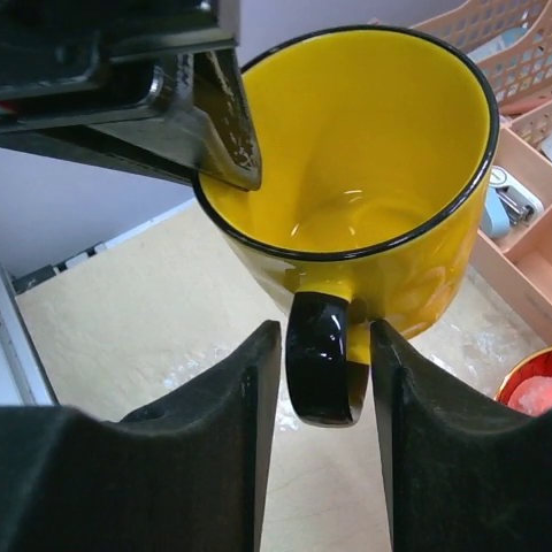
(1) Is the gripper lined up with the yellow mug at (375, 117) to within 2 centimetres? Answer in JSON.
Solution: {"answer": false}
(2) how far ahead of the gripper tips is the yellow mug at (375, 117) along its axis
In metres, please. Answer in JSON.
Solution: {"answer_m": 0.070}
